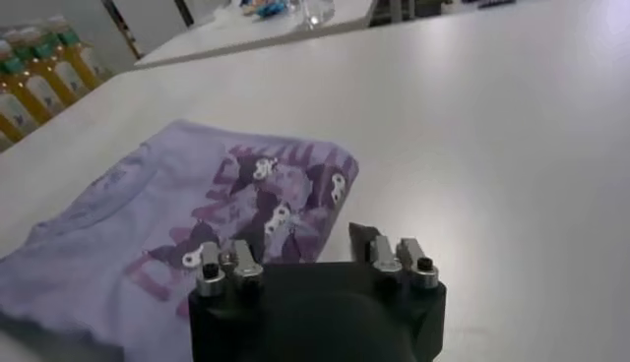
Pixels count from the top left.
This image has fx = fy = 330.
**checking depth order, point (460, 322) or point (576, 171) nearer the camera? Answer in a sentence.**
Point (460, 322) is nearer the lens.

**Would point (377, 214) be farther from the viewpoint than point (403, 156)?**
no

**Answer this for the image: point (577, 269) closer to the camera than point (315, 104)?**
yes

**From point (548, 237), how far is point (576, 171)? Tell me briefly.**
About 6.6 cm apart.

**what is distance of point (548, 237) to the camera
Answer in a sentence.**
I'd say 20.0 cm.

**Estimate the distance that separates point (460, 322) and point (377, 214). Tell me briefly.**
approx 9.4 cm

